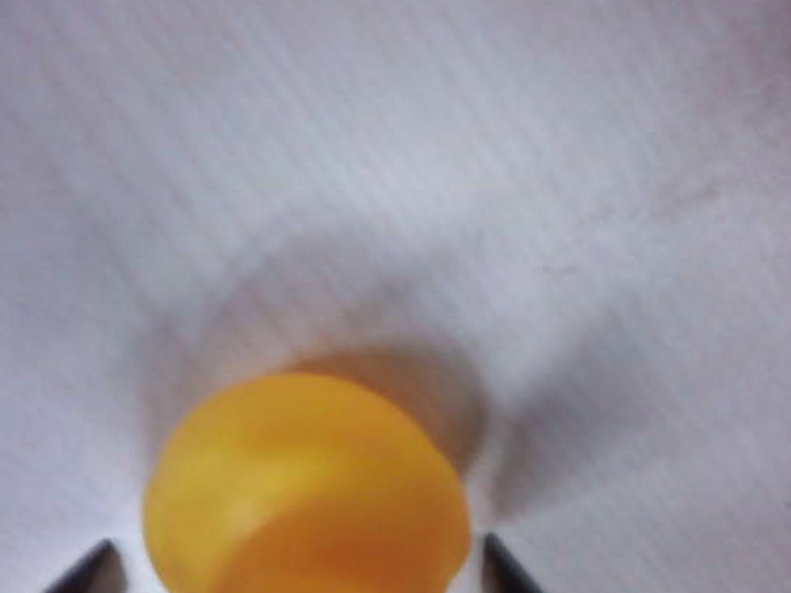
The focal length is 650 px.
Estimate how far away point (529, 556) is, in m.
0.110
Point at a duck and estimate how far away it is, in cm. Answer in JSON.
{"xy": [309, 500], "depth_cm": 8.0}
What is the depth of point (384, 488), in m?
0.082
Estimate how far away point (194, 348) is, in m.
0.099
